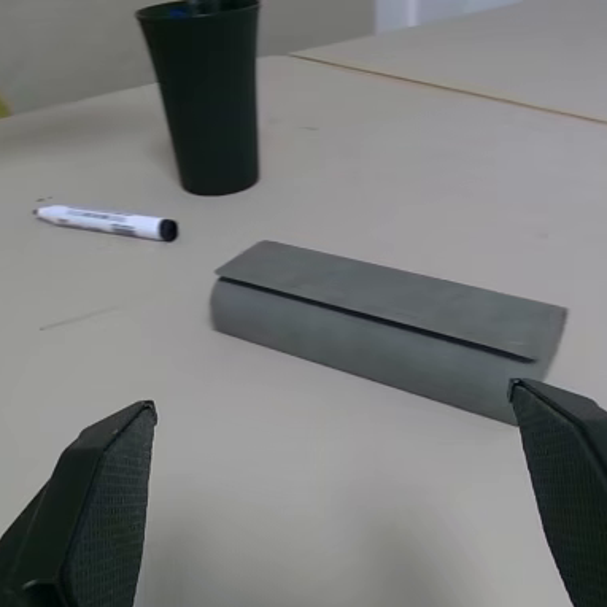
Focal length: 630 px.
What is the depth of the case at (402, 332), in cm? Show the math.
Real size ≈ 14.5 cm
Opposite edges: (214, 285), (549, 369)
Size in the image = sqrt((549 - 214)^2 + (369 - 285)^2) = 345 px
Distance from the camera = focal length * real size / size in the image = 630 * 14.5 / 345 = 26.5 cm
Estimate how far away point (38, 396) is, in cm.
27.2
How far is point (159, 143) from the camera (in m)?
0.53
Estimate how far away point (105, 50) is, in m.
1.01
